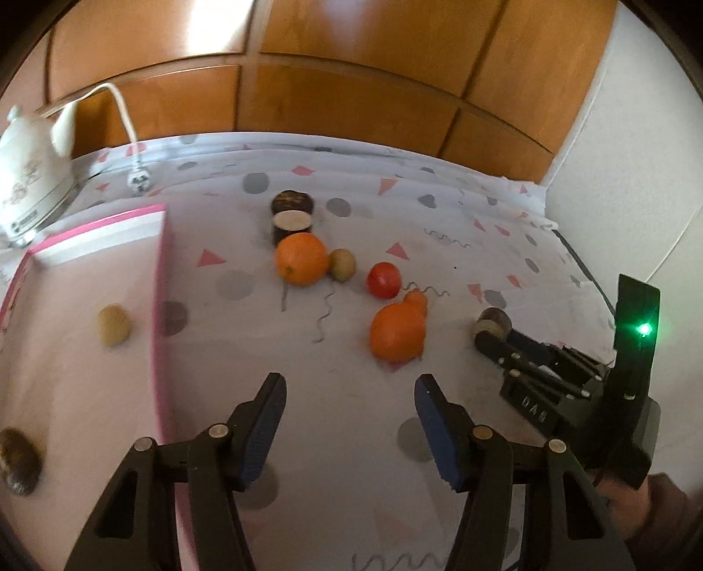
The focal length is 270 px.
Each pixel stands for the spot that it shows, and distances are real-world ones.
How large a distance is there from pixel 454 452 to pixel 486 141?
2.035 feet

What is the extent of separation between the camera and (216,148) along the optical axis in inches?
13.25

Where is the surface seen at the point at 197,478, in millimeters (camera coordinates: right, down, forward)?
(-39, 48, 47)

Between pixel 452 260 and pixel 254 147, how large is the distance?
0.335 metres

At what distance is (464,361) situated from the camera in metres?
0.200

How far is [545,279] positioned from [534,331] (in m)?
0.145

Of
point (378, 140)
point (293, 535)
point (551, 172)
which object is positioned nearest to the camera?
point (293, 535)

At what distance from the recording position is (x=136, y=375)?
0.396 ft

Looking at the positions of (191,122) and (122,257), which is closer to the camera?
(122,257)

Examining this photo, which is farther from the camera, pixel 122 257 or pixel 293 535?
pixel 122 257

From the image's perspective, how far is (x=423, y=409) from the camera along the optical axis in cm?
9.8

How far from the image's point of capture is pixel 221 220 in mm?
235

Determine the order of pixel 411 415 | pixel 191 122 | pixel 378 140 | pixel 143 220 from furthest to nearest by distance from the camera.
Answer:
pixel 378 140, pixel 191 122, pixel 143 220, pixel 411 415

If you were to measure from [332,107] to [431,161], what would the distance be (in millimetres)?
217

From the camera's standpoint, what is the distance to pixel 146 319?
0.148m

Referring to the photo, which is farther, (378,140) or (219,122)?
(378,140)

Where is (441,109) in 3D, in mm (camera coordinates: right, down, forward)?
(171, -341, 415)

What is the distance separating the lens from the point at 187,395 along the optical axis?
0.128 meters

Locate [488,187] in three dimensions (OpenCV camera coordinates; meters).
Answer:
(0.301, -0.222, 0.513)

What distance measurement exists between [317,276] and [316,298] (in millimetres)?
17

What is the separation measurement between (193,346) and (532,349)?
260 millimetres

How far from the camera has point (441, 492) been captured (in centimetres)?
12.2

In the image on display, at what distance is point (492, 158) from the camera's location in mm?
521
